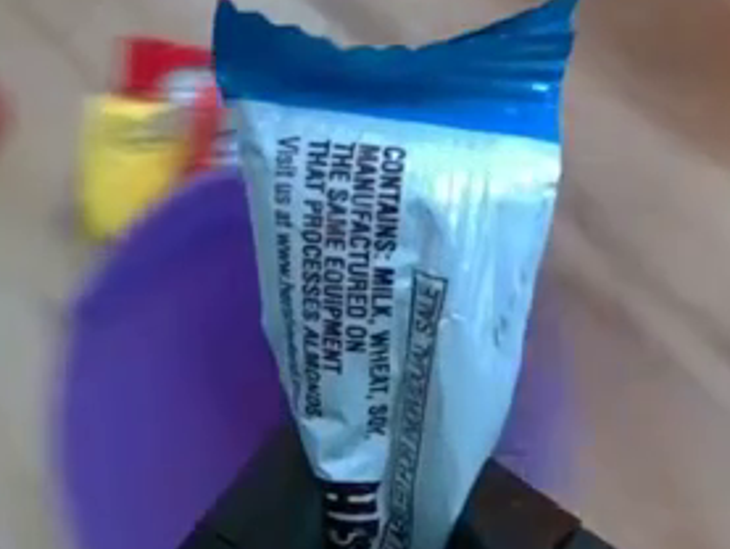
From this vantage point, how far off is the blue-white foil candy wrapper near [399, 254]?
7.5cm.
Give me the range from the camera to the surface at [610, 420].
Maybe 29.3cm.
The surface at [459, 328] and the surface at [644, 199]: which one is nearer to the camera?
The surface at [459, 328], it seems.
